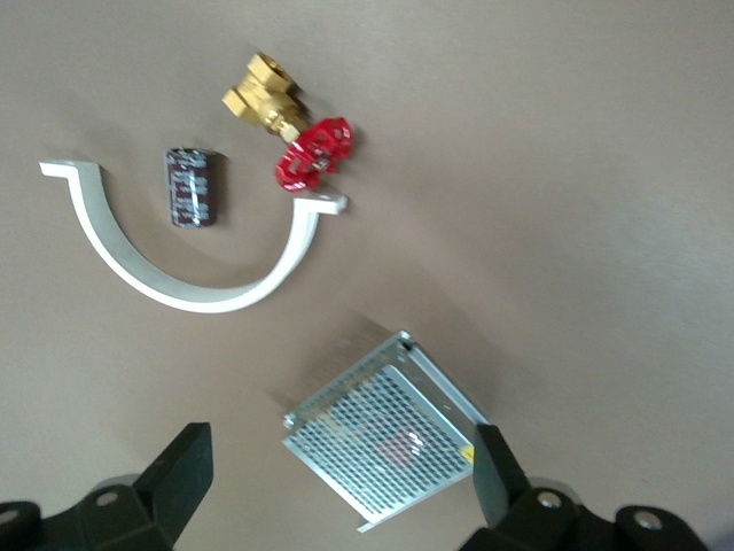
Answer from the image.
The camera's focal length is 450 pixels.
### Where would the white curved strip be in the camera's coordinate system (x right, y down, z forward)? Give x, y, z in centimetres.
(-18.3, -3.1, 30.5)

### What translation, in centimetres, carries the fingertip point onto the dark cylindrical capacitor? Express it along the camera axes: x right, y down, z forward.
(-9.9, -13.1, 10.3)

